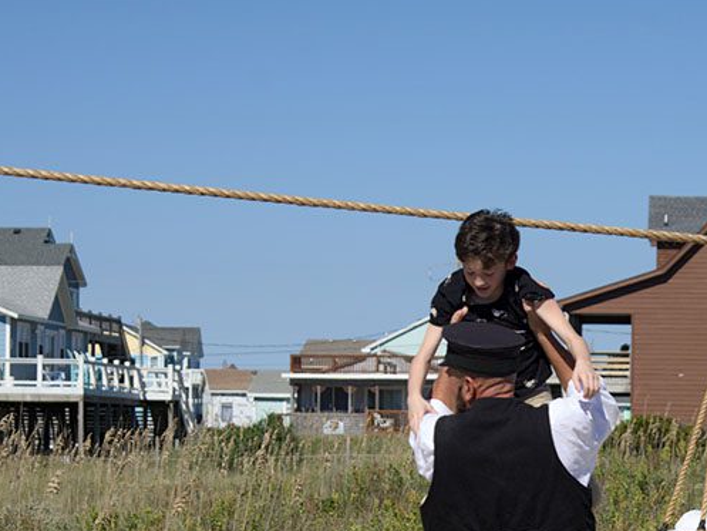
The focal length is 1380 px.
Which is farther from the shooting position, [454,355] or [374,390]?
[374,390]

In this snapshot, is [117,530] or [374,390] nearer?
[117,530]

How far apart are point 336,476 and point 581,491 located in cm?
869

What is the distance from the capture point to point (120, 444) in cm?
1378

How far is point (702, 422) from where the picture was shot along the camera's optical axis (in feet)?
15.4

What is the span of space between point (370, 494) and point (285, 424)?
3.32 metres

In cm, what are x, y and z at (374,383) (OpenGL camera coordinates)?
(94, -518, -6045)

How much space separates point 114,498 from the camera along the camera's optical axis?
11.1 metres

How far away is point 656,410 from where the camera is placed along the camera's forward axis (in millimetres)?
35849

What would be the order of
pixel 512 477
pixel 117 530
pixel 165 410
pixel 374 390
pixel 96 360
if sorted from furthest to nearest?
pixel 374 390 → pixel 165 410 → pixel 96 360 → pixel 117 530 → pixel 512 477

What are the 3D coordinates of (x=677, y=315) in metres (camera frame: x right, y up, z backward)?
(8.93, -1.35, -37.48)

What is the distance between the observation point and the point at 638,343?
3779 cm

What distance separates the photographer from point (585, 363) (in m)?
3.81

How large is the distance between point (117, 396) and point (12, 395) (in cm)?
362

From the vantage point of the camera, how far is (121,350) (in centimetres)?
5414

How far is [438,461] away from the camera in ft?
12.5

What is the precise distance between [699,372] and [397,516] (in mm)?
28289

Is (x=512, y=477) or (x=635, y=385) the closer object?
(x=512, y=477)

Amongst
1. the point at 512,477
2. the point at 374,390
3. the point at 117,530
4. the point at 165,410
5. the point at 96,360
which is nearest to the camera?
the point at 512,477

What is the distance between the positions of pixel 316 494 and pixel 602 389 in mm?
7996

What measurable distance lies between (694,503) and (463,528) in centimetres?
818

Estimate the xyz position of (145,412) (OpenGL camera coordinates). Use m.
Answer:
(-5.93, -4.23, -40.13)

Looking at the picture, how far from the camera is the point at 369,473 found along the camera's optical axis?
1248 cm
